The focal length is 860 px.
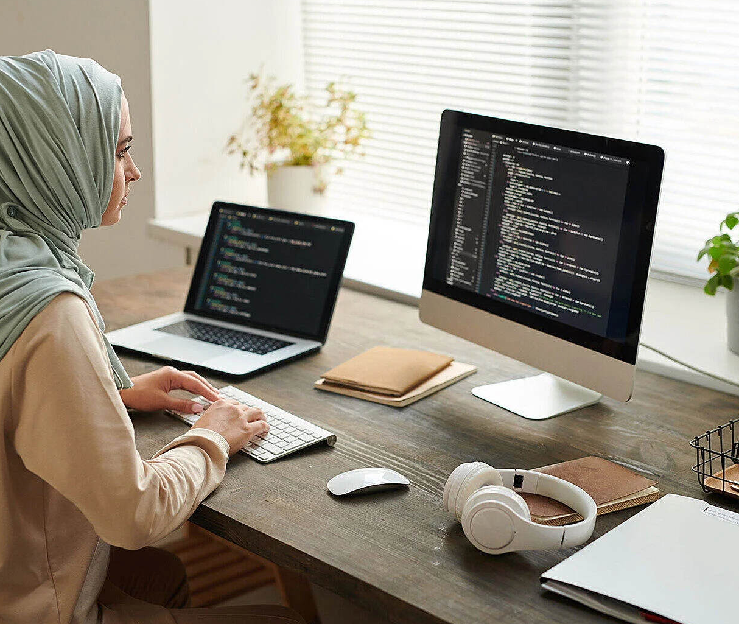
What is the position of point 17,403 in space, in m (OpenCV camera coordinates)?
(-0.42, 0.11, 1.01)

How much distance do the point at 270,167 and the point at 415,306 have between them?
82cm

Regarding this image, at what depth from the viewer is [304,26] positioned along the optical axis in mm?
2939

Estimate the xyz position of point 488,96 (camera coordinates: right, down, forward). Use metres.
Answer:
(0.34, -0.62, 2.46)

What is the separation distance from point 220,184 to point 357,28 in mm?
676

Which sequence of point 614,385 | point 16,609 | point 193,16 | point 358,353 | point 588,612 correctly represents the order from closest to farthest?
point 588,612 → point 16,609 → point 614,385 → point 358,353 → point 193,16

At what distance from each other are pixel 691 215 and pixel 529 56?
61 cm

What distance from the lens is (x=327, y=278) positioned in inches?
67.8

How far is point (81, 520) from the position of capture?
3.74ft

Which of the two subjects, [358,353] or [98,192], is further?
[358,353]

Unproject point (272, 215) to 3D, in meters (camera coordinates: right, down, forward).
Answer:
(-0.20, -0.20, 1.79)

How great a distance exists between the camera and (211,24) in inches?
104

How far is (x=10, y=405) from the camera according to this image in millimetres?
1017

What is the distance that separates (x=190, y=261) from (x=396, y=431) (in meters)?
1.41

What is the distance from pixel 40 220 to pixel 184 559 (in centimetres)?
124

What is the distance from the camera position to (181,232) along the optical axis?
2521mm

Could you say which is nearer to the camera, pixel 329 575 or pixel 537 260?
pixel 329 575

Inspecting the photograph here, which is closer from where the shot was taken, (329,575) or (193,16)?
(329,575)

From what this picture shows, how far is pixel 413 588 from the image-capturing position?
0.96m

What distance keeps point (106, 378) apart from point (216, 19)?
1.93 m

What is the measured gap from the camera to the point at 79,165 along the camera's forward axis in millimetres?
1122

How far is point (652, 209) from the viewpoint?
4.07 feet

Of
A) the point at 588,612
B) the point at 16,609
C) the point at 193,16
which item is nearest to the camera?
the point at 588,612
